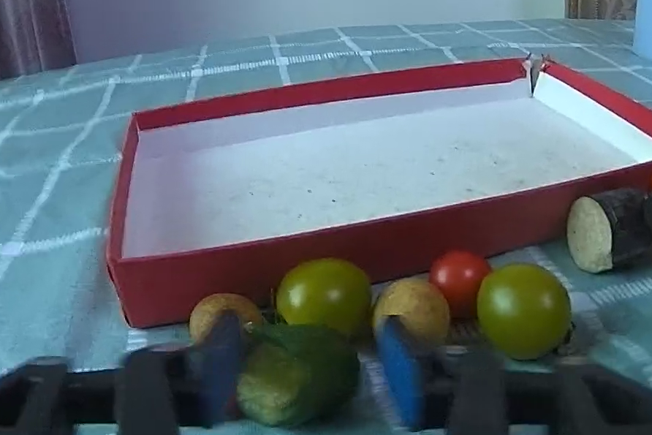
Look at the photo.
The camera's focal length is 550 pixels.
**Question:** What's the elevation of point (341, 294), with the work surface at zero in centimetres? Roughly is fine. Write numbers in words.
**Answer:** two centimetres

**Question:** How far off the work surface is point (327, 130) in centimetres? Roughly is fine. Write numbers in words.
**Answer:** zero centimetres

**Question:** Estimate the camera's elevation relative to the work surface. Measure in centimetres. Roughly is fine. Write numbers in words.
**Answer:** fifteen centimetres

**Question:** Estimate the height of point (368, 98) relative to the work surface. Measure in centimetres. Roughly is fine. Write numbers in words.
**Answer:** two centimetres

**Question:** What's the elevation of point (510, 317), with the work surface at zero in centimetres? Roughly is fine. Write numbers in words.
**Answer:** two centimetres

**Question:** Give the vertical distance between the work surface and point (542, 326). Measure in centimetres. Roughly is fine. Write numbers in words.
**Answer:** two centimetres

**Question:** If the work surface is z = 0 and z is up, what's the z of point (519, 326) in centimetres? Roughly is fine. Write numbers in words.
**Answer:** two centimetres

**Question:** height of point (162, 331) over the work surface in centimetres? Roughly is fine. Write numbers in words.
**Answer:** zero centimetres

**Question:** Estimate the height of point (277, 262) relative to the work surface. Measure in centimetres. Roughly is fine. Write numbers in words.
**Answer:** two centimetres

